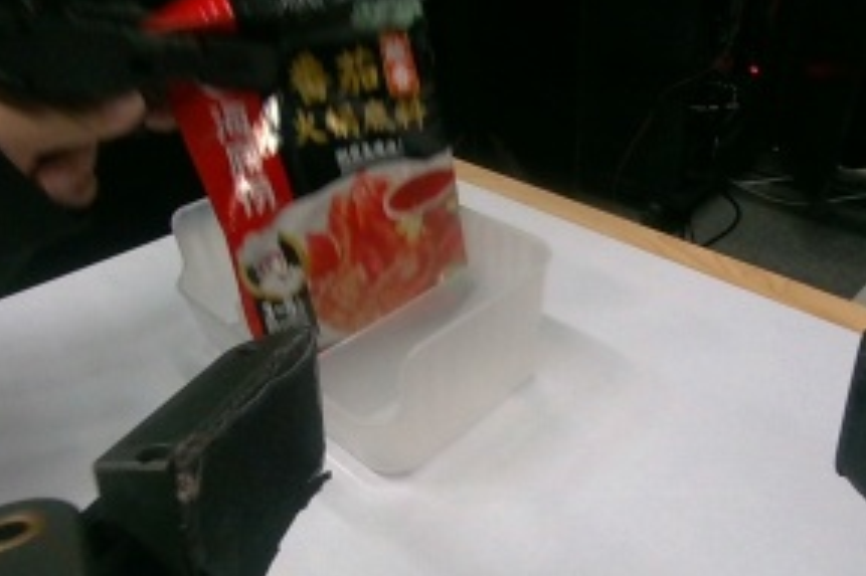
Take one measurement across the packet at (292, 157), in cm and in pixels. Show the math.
True size ≈ 13.8 cm
Endpoints: (200, 171), (445, 136)
Size in the image = √((445 - 200)² + (171 - 136)²) = 247 px
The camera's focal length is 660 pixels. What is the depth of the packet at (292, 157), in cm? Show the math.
Distance = focal length × true size / size in the image = 660 × 13.8 / 247 = 36.9 cm
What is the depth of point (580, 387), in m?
0.417
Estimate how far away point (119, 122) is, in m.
0.303
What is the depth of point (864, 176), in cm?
198.9
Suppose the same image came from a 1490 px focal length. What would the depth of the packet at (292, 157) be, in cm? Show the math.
Distance = focal length × true size / size in the image = 1490 × 13.8 / 247 = 83.2 cm
